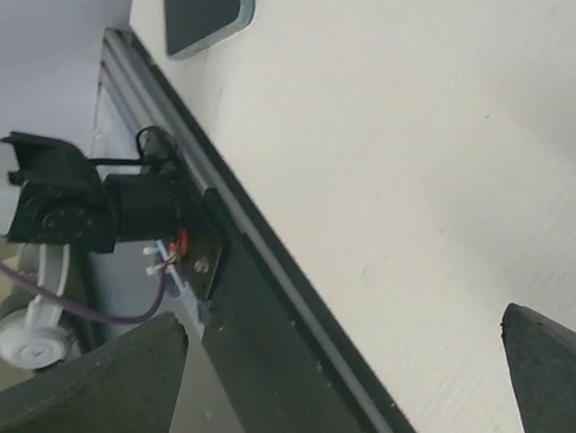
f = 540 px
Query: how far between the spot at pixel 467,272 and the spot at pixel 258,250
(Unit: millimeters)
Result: 209
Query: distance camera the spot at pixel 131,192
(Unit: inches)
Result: 19.4
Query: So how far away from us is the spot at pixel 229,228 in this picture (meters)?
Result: 0.456
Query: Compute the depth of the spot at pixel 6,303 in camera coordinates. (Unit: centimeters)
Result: 91.7
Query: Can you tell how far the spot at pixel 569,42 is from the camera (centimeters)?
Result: 20.6
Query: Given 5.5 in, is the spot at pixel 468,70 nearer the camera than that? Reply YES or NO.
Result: NO.
